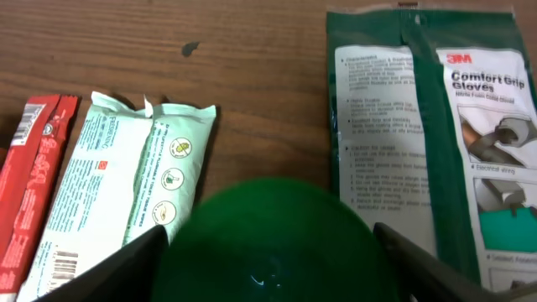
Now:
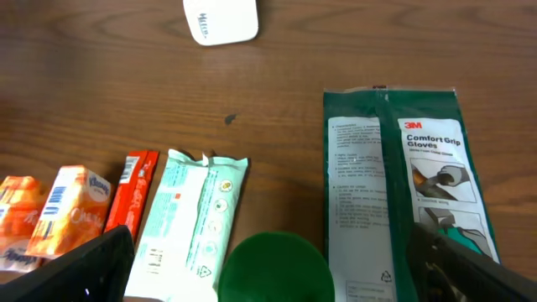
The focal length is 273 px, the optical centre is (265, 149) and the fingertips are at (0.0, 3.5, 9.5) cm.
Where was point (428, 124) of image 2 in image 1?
[480, 57]
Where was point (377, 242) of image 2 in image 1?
[414, 231]
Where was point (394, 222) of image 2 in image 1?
[439, 200]
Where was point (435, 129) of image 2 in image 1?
[491, 65]
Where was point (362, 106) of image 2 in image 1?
[384, 31]
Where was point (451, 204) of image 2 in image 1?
[519, 173]
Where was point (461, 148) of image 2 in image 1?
[526, 93]
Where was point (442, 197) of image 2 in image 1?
[505, 163]
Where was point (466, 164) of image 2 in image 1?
[532, 115]
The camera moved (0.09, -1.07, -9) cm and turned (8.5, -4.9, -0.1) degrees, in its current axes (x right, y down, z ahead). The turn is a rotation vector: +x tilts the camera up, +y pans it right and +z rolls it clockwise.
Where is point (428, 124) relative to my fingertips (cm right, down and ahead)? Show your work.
Match in image 1: (480, 57)
Lens distortion: small
Corrected for the turn = (480, 57) rotated by (-8.5, 4.9, 0.1) degrees = (511, 96)
Disparity in x = 511 - 428 = 83 px
Pixels from centre = 511 - 265 = 246 px
Depth = (focal length · move right - pixels from centre · move ahead) / disparity = (273 · 0.09 - 246 · (-9)) / 83 = (24.57 - (-2214)) / 83 = 2238.57 / 83 = 27.0 cm
Right of the camera = (x - centre x) · depth / focal length = (428 - 265) · 27.0 / 273 = 16.1 cm
Down from the camera = (y - centre y) · depth / focal length = (124 - 149) · 27.0 / 273 = -2.5 cm
Offset = (right, down, depth) - fingertips = (16.1, -2.5, 27.0) - (0.0, 3.5, 9.5) = (16.1, -6.0, 17.5) cm
Would the fingertips close on that exact spot? no
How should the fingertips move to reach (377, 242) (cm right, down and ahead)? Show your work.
Match in image 1: (414, 231)
Lens distortion: small
Corrected for the turn = (414, 231) rotated by (-8.5, 4.9, 0.1) degrees = (456, 284)
Disparity in x = 456 - 377 = 79 px
Pixels from centre = 456 - 265 = 191 px
Depth = (focal length · move right - pixels from centre · move ahead) / disparity = (273 · 0.09 - 191 · (-9)) / 79 = (24.57 - (-1719)) / 79 = 1743.57 / 79 = 22.1 cm
Right of the camera = (x - centre x) · depth / focal length = (377 - 265) · 22.1 / 273 = 9.1 cm
Down from the camera = (y - centre y) · depth / focal length = (242 - 149) · 22.1 / 273 = 7.5 cm
Offset = (right, down, depth) - fingertips = (9.1, 7.5, 22.1) - (0.0, 3.5, 9.5) = (9.1, 4.0, 12.6) cm
Would the fingertips close on that exact spot? no
